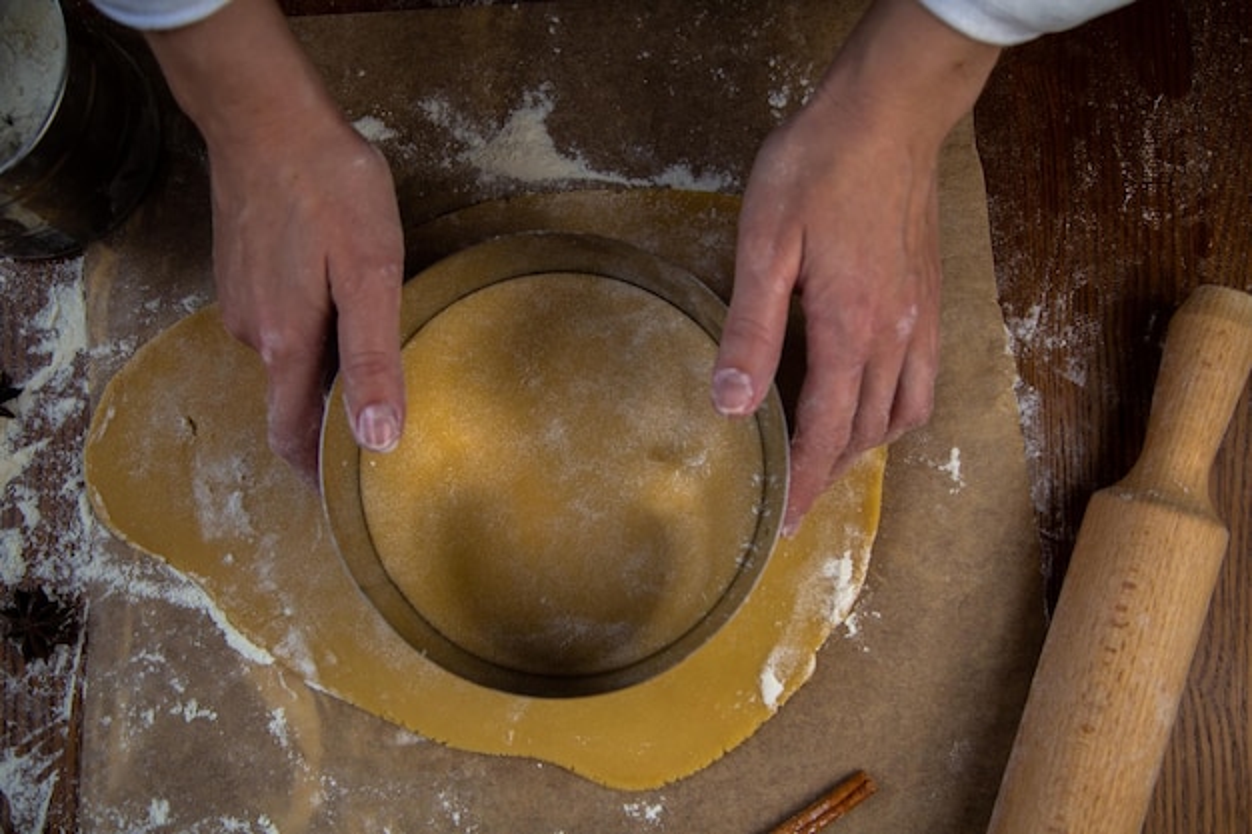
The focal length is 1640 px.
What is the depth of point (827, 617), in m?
0.64
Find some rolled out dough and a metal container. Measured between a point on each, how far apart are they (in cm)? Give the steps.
Rolled out dough: at (345, 645), depth ≈ 64.0 cm
Metal container: at (435, 305), depth ≈ 62.1 cm
Gap in the image plane ≈ 13.6 cm
Depth gap = 64.0 - 62.1 = 1.9 cm
Straight-line distance = sqrt(gap in the image plane^2 + depth gap^2) = sqrt(13.6^2 + 1.9^2) = 13.7 cm
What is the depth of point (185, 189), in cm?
67.7
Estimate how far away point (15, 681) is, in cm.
65.5
